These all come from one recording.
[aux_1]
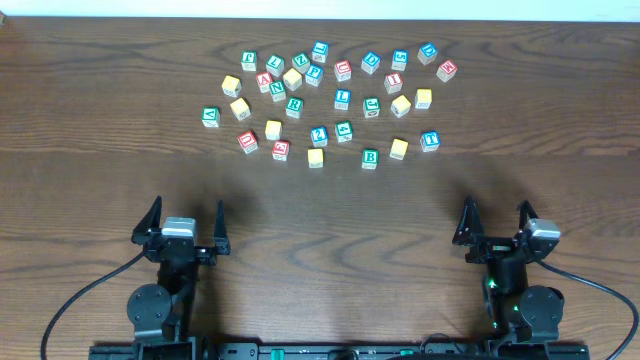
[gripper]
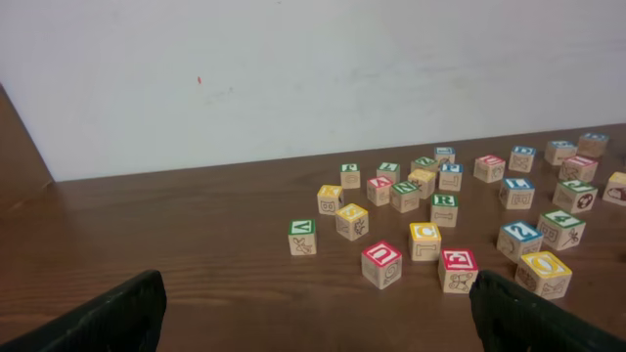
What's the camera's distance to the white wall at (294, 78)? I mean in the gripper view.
56.6 cm
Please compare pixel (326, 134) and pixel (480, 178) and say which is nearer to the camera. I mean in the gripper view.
pixel (480, 178)
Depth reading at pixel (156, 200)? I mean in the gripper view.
53.1 cm
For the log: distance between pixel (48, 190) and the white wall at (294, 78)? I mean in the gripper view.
52.5 cm
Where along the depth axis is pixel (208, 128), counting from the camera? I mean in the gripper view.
60.4 cm
